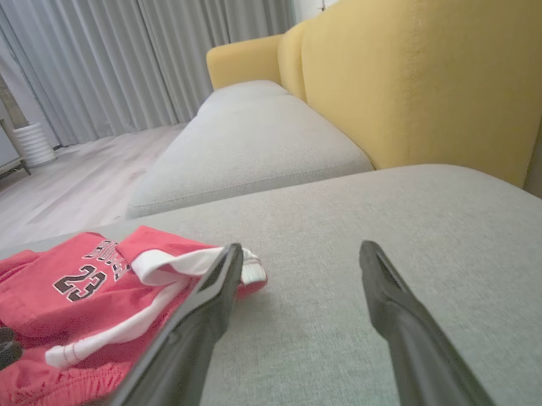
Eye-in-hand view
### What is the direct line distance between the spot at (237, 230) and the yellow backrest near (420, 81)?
16.3 in

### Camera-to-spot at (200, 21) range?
130.1 in

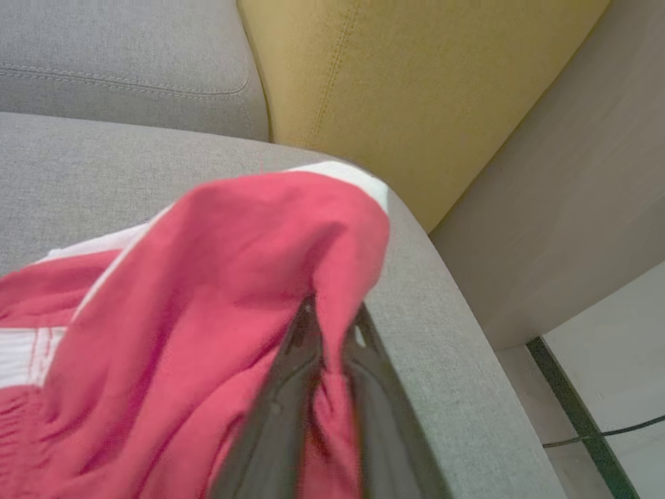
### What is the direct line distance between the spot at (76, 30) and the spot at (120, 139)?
8.3 in

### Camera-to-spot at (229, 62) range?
17.3 in

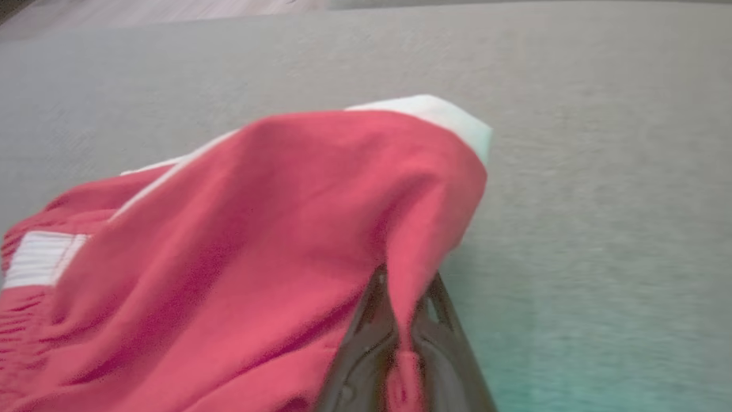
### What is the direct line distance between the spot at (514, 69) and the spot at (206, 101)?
6.6 in

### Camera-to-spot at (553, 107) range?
6.8 in

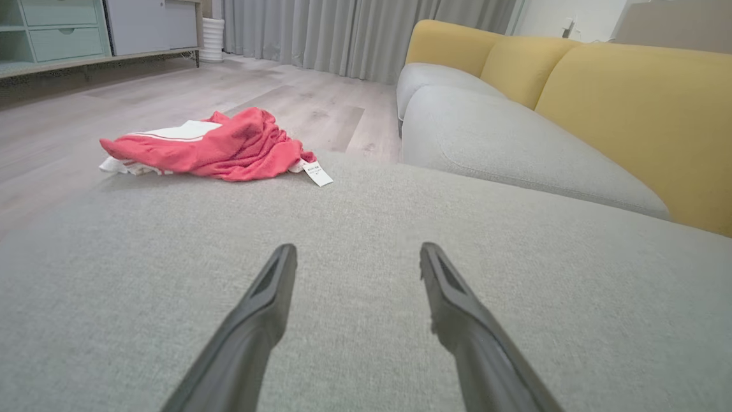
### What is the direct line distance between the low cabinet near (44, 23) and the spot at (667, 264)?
90.2 in

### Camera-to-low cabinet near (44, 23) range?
53.8 in

